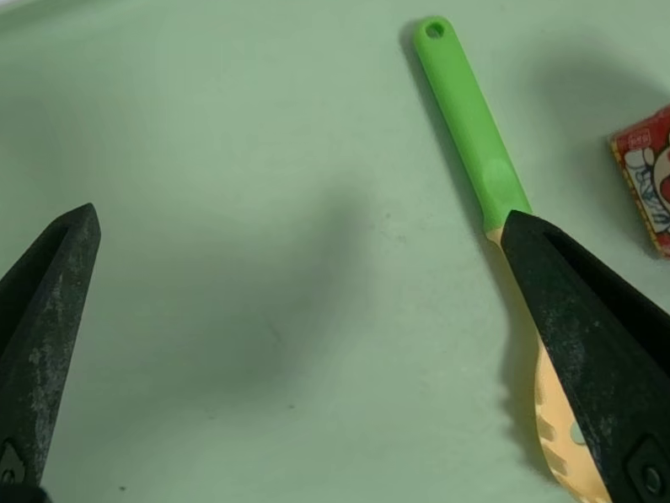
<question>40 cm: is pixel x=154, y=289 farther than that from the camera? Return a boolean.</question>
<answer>false</answer>
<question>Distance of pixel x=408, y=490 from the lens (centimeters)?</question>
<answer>Around 19.6 cm.</answer>
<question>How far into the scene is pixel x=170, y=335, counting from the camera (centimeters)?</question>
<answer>Close to 19.2 cm.</answer>
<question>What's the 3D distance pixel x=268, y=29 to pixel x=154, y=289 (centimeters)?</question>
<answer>Roughly 10.6 cm in a straight line.</answer>
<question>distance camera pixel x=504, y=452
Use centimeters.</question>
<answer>Pixel x=504, y=452 sits about 19.9 cm away.</answer>
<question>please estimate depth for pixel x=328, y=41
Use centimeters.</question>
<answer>20.1 cm, roughly.</answer>
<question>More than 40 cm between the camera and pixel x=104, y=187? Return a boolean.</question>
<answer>false</answer>
